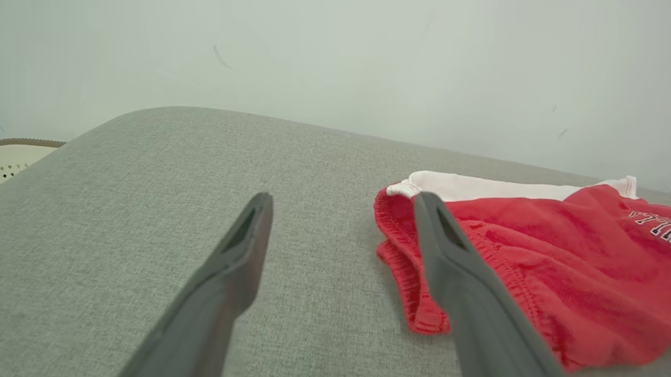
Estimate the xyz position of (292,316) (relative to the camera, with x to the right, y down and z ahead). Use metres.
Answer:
(-0.023, 0.066, 0.190)

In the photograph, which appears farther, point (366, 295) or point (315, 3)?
point (315, 3)

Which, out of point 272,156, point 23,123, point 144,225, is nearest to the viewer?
point 144,225

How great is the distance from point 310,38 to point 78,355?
45.9 cm

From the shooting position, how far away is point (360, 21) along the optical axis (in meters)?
0.488

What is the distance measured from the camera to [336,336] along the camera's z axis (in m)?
0.184

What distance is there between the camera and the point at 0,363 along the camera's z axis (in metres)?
0.157

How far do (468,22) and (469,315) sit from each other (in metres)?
0.502

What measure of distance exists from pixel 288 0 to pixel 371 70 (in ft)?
0.497

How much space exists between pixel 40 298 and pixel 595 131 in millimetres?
670

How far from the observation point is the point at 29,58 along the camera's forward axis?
563 mm

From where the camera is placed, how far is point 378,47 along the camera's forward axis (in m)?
0.504

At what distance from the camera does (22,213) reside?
0.780 ft

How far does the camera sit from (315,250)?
0.750 feet

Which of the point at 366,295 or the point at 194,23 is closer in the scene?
the point at 366,295

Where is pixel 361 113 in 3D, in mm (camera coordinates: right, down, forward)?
(39, -118, 556)

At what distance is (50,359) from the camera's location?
16.1 cm

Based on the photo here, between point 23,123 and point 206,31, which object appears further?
point 23,123

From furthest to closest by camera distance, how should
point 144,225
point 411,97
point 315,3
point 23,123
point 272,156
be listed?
1. point 23,123
2. point 411,97
3. point 315,3
4. point 272,156
5. point 144,225

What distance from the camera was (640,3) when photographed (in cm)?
44.1

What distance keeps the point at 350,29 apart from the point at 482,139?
266 millimetres

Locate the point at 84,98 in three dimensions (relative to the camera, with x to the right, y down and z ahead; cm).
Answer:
(-42.5, -15.2, 58.8)

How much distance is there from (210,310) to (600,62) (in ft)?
1.997
